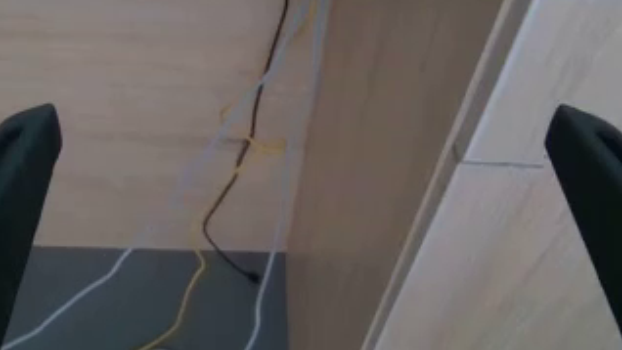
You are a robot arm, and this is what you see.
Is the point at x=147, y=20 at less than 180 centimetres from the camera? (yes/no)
yes
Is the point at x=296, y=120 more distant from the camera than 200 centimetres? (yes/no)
no
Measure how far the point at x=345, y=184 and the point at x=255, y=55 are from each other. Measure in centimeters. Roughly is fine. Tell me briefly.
27 centimetres or so.
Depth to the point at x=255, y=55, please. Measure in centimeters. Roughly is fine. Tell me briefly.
Around 92 centimetres.
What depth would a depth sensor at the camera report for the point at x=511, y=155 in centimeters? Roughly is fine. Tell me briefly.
Around 44 centimetres.
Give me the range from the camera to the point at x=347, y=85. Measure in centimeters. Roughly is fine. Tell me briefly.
Around 76 centimetres.
